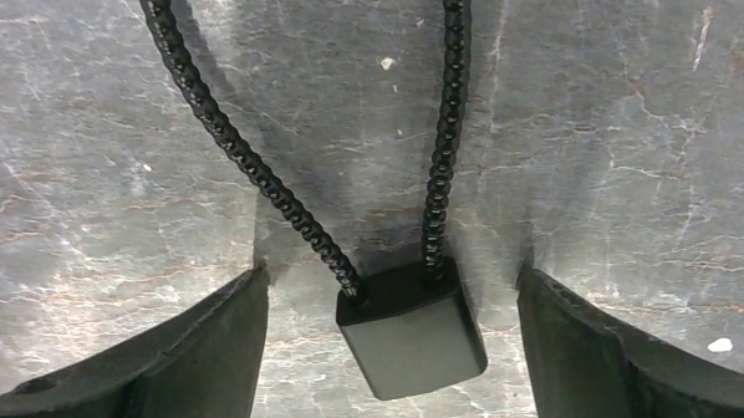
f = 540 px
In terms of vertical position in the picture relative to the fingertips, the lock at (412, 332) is further down.
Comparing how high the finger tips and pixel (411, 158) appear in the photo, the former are lower.
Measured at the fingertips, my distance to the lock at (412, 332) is 18 mm.
